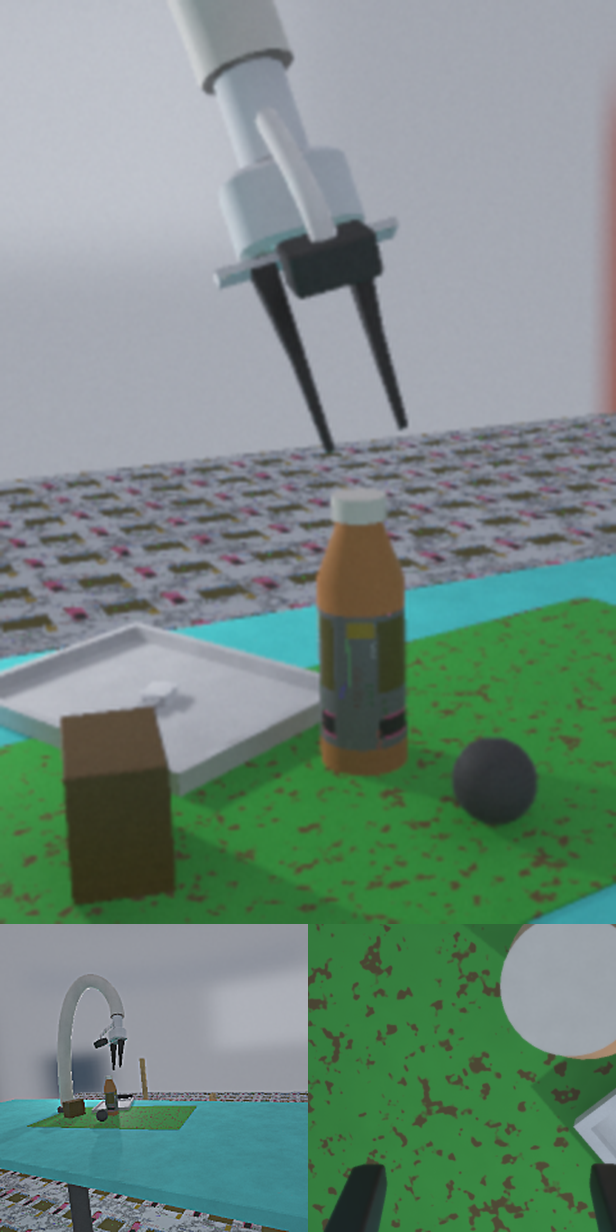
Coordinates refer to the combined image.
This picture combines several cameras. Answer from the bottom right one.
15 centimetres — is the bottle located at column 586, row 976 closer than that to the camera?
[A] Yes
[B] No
[A] Yes
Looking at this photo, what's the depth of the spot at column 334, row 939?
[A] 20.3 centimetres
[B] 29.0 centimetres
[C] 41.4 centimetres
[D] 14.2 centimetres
[B] 29.0 centimetres
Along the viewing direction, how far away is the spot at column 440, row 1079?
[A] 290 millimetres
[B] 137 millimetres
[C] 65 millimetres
[A] 290 millimetres
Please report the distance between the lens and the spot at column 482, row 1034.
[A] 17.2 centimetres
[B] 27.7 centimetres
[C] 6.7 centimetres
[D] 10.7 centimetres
[B] 27.7 centimetres
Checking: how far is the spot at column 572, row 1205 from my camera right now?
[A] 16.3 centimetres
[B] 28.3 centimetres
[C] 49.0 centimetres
[B] 28.3 centimetres
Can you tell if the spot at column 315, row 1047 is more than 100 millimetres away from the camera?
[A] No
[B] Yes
[B] Yes
